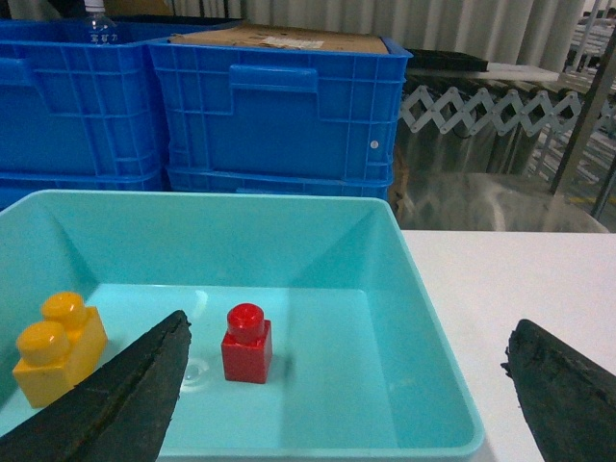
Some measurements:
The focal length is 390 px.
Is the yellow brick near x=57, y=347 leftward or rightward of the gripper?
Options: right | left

left

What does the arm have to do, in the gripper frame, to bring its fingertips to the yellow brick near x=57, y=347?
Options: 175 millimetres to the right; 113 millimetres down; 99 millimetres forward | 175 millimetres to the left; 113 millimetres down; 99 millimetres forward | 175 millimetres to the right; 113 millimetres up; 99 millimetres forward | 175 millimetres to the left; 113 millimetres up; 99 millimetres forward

175 millimetres to the left; 113 millimetres down; 99 millimetres forward

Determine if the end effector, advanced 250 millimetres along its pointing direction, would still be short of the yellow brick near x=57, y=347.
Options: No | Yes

No

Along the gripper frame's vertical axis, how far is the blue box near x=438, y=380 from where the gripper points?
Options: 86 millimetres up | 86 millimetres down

86 millimetres down

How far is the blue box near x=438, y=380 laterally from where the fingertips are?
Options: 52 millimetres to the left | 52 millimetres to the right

52 millimetres to the right

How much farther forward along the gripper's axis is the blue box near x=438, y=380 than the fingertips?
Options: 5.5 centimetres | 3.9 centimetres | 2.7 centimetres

5.5 centimetres

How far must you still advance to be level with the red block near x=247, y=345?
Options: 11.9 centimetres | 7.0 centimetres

11.9 centimetres

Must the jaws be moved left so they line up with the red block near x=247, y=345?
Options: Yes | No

Yes

